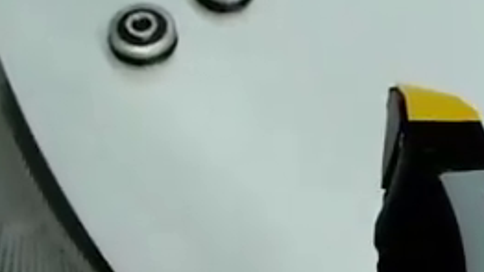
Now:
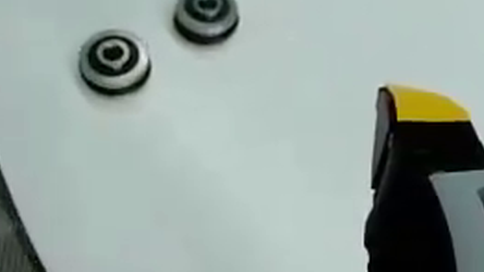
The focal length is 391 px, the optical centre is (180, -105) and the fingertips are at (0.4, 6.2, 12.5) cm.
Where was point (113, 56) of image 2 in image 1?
[142, 27]
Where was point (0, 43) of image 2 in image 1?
[25, 25]
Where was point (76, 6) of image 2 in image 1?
out of view
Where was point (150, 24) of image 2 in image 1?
out of view
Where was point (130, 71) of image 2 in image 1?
[158, 40]
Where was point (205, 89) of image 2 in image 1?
[228, 59]
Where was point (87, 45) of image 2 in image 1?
[116, 18]
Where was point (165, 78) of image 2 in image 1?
[190, 48]
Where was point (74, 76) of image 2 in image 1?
[104, 49]
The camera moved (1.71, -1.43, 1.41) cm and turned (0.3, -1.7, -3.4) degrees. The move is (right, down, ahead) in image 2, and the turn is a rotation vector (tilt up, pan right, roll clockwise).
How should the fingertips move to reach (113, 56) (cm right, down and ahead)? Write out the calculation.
In image 1: (142, 27)
Lens distortion: noticeable, but triangulation still works here
Corrected for the turn = (142, 27) rotated by (-0.3, 1.7, 3.4) degrees = (146, 27)
Disparity in x = 146 - 113 = 33 px
Pixels from centre = 146 - 180 = -34 px
Depth = (focal length · move right - pixels from centre · move ahead) / disparity = (391 · 1.71 - (-34) · 1.41) / 33 = (668.61 - (-47.94)) / 33 = 716.55 / 33 = 21.7 cm
Right of the camera ≈ -4.0 cm
Down from the camera ≈ 9.6 cm
From the fingertips = (right, down, depth) - fingertips = (-4.0, 9.6, 21.7) - (0.4, 6.2, 12.5) = (-4.4, 3.4, 9.2) cm
If I closed now, would that point be between the fingertips? no
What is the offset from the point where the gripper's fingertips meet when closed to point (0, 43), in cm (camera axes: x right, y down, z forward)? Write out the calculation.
In image 1: (25, 25)
Lens distortion: too large to triangulate
Depth by eye ≈ 23.4 cm
Right of the camera ≈ -12.3 cm
Down from the camera ≈ 10.1 cm
From the fingertips = (right, down, depth) - fingertips = (-12.3, 10.1, 23.4) - (0.4, 6.2, 12.5) = (-12.7, 3.9, 10.9) cm
If I closed now, would that point be between the fingertips? no
